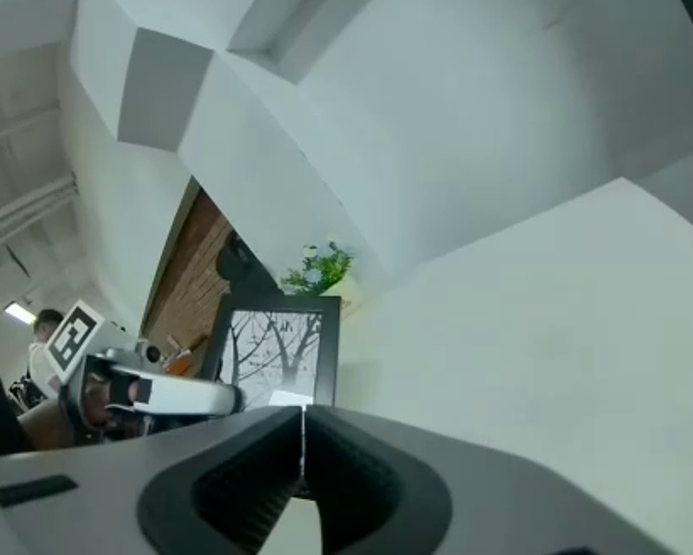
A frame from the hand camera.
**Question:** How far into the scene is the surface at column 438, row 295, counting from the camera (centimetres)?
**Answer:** 42.8

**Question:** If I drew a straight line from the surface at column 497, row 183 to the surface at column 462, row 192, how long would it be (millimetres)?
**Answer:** 89

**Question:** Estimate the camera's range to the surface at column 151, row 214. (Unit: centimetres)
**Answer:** 116.6

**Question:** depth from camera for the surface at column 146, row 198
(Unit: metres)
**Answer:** 1.115

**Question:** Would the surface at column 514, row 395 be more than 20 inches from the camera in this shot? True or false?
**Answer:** false

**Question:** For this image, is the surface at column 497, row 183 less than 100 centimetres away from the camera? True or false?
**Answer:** true

